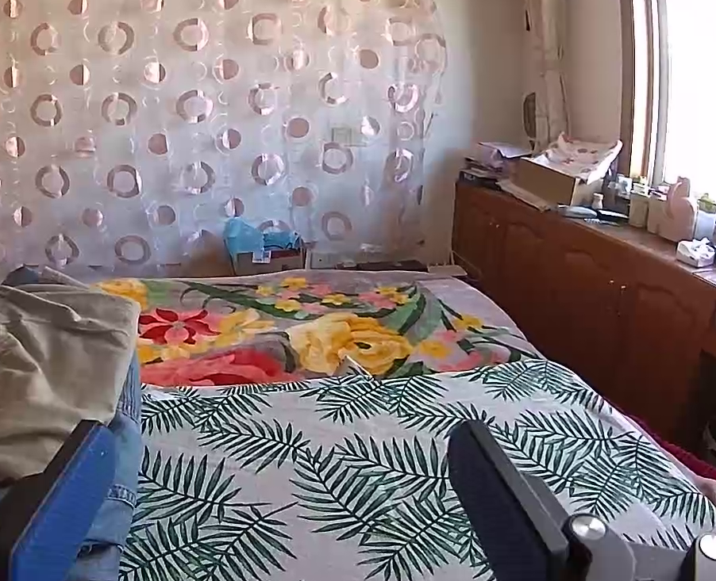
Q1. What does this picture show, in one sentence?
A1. It shows a sunlit bedroom seen from between two gripper jaws, with a patterned bed in the middle and a cluttered wooden cabinet by the window.

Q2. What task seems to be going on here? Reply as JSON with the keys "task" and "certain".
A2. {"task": "possibly handling or folding the clothes piled on the bed", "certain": false}

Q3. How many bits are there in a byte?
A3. Eight bits

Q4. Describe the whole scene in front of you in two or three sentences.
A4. I'm facing a bed covered with a white cloth with green leaves and a floral blanket, with a pile of clothes on the left. Behind it hangs a sheer curtain with circles on it, and a long reddish-brown wooden cabinet runs along the right under a bright window. Boxes, bottles and other odds and ends sit on top of the cabinet, and my two gripper jaws show at the bottom.

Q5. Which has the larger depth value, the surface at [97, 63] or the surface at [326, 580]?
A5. the surface at [97, 63]

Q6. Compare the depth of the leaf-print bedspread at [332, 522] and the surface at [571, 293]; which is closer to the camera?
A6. the leaf-print bedspread at [332, 522]

